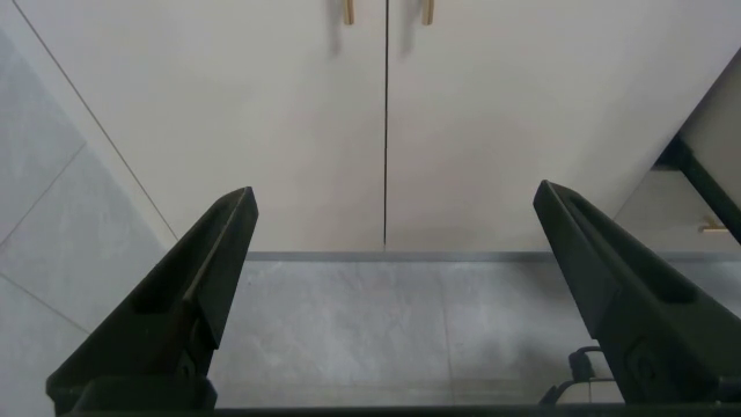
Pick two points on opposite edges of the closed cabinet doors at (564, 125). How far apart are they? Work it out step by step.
Actual span ≈ 39.3 cm
Opposite edges: (389, 125), (680, 125)
Span in the image = 680 − 389 = 291 px
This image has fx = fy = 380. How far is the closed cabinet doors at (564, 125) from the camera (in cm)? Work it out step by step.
Distance from the camera = focal length × actual span ÷ span in the image = 380 × 39.3 ÷ 291 = 51.3 cm
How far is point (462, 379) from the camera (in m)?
0.660
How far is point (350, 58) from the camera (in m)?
0.426
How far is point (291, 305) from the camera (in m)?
0.748
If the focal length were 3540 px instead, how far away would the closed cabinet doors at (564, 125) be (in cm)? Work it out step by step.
Distance from the camera = focal length × actual span ÷ span in the image = 3540 × 39.3 ÷ 291 = 478.1 cm
